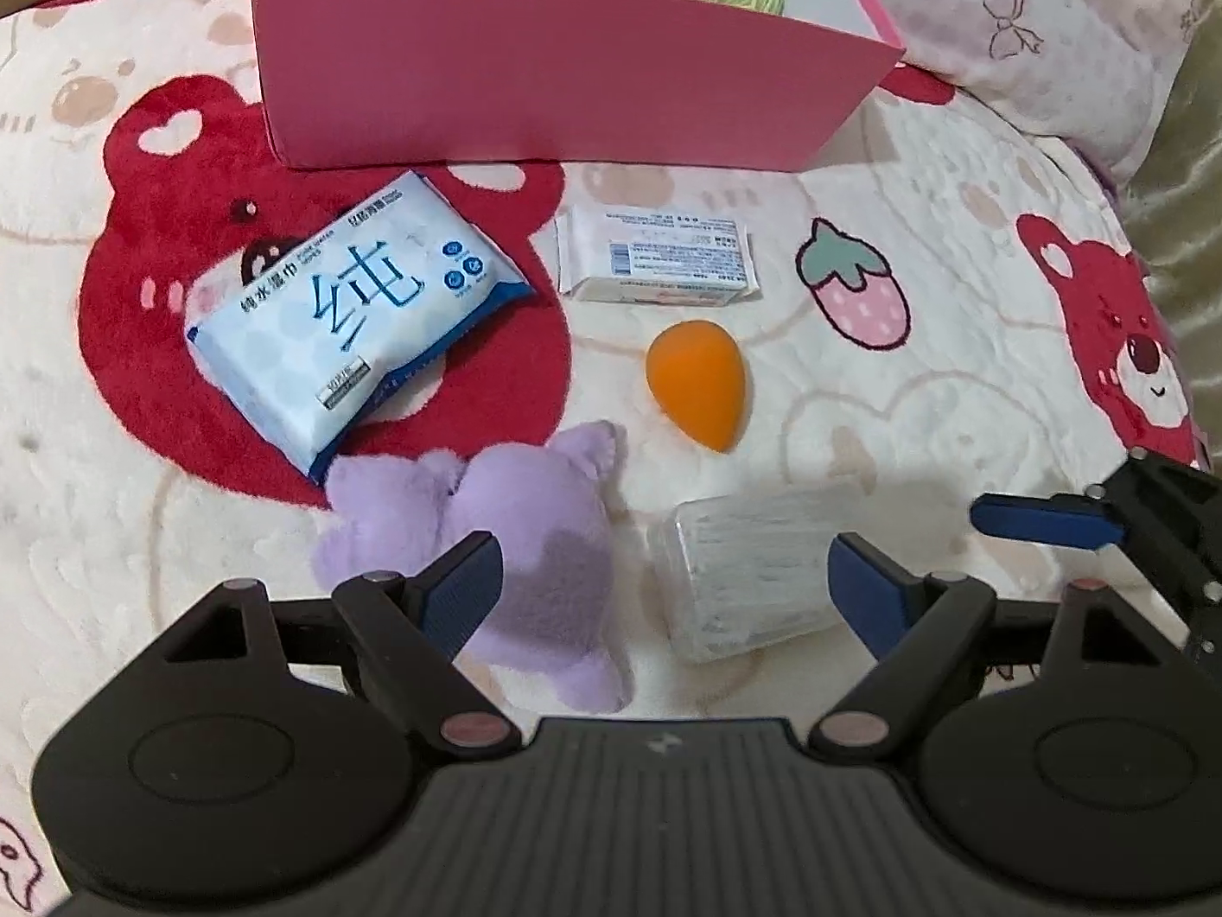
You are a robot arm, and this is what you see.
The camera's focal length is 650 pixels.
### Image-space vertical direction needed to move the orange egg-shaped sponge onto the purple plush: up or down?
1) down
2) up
1) down

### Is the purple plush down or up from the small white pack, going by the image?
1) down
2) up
1) down

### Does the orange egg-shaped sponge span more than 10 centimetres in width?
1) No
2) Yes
1) No

